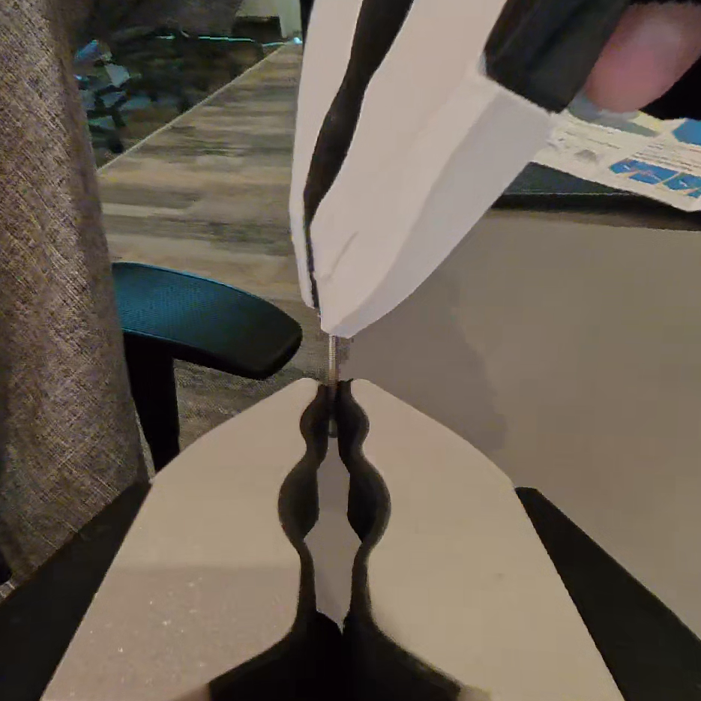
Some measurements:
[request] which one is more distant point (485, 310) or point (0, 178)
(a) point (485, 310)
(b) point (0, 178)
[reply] a
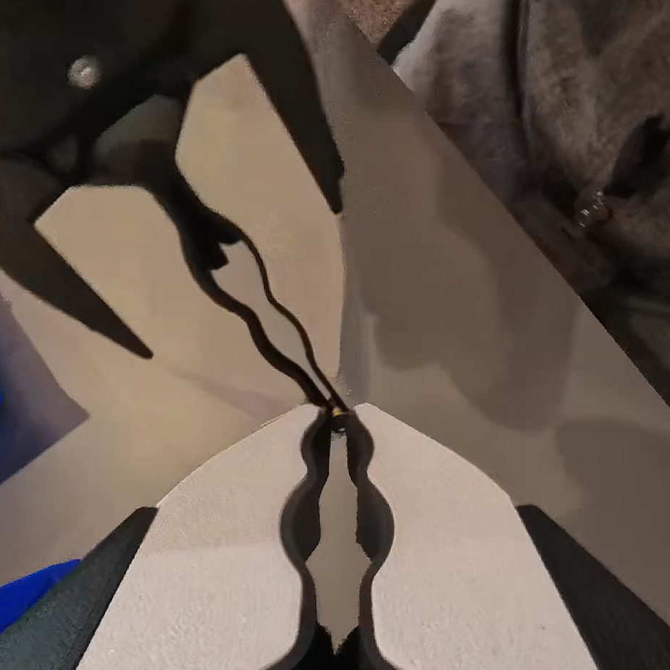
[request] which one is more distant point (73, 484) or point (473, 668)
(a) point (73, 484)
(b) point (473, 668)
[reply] a
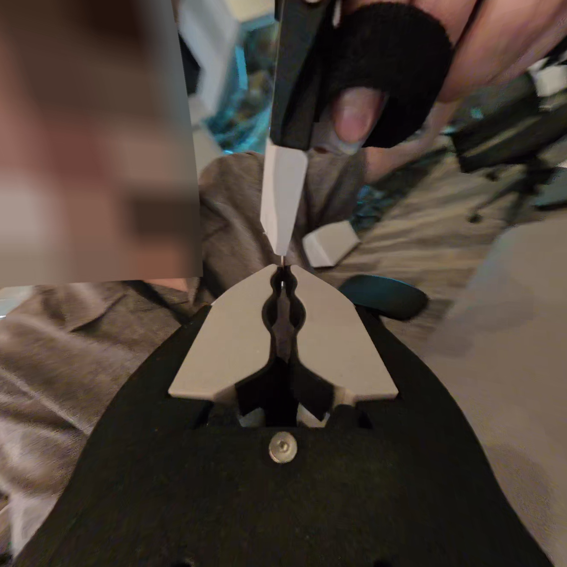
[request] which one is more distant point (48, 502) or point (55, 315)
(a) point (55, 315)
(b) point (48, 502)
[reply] a
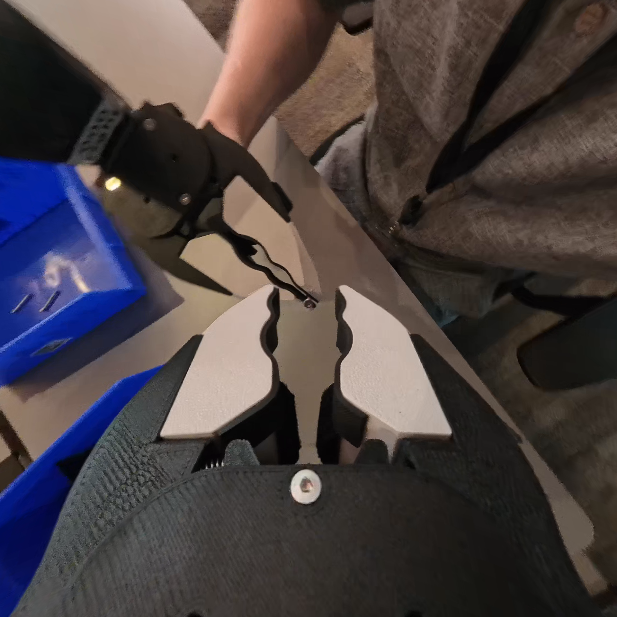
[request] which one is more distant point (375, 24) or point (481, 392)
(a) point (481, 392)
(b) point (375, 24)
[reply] a
